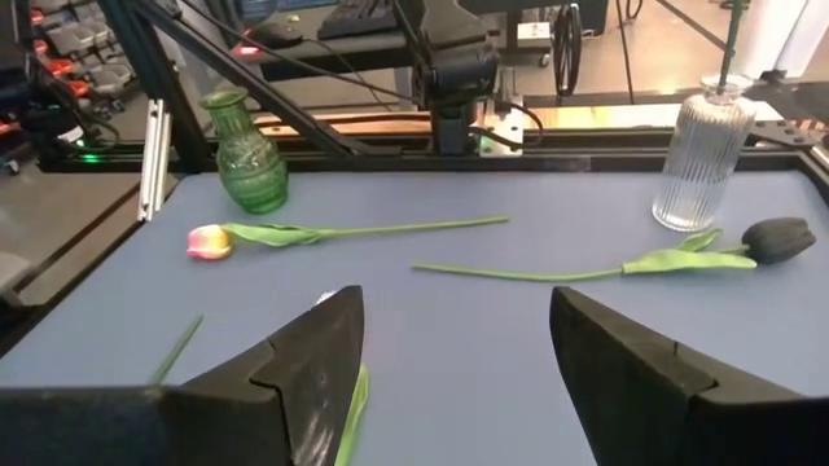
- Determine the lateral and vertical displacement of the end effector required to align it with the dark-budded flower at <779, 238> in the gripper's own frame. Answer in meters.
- 0.277 m to the right; 0.064 m down
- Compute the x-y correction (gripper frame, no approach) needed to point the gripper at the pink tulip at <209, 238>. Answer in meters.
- 0.225 m to the left; 0.096 m down
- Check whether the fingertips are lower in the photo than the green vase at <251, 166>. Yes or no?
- yes
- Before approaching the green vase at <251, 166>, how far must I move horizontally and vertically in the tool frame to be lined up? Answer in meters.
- 0.194 m to the left; 0.034 m down
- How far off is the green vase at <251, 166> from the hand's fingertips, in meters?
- roughly 0.405 m
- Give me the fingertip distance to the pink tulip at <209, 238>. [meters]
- roughly 0.384 m
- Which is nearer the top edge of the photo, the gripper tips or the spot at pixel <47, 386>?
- the gripper tips
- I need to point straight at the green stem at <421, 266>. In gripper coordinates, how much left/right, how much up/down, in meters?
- 0.010 m to the left; 0.109 m down
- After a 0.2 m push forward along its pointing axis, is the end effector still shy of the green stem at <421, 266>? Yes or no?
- yes
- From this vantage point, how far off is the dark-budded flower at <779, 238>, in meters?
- roughly 0.332 m
